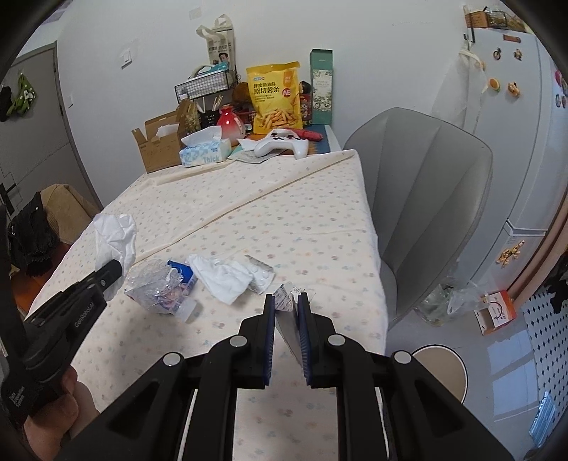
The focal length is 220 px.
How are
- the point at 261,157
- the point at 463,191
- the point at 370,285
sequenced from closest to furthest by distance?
the point at 370,285 < the point at 463,191 < the point at 261,157

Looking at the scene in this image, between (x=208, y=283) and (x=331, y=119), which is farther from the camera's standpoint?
(x=331, y=119)

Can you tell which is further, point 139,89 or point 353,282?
point 139,89

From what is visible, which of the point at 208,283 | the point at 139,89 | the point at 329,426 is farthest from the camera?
the point at 139,89

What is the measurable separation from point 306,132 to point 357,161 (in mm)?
249

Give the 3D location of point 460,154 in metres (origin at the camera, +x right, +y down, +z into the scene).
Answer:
(0.414, -0.207, 0.352)

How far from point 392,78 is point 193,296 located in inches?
43.48

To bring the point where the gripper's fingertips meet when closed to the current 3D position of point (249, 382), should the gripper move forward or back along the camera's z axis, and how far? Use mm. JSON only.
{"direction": "back", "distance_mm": 65}

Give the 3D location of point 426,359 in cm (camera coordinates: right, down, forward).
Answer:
(43.3, 35.2, 48.8)

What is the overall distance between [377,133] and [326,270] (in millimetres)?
513

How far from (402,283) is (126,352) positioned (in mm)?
646

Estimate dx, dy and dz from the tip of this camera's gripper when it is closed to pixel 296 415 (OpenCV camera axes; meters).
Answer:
(0.011, 0.126, 0.030)

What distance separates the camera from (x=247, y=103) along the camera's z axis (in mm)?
809

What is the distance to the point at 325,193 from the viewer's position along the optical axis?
1.380 feet

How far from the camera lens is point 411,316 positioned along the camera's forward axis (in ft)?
3.027

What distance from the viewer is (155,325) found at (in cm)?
23.5

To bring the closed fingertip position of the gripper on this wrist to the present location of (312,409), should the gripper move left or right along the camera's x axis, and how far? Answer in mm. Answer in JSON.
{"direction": "right", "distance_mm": 26}

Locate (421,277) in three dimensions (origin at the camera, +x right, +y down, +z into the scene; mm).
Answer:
(338, 83, 453)

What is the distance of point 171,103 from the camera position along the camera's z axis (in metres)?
0.849

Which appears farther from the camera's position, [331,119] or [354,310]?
[331,119]

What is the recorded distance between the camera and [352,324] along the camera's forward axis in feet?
0.737

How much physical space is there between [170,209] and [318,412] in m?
0.457

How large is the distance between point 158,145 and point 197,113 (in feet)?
0.963

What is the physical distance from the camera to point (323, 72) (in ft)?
2.240

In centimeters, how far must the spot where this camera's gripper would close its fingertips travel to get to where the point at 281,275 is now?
15.4

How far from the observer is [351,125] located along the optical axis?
883 millimetres

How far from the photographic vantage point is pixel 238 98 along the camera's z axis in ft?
2.606
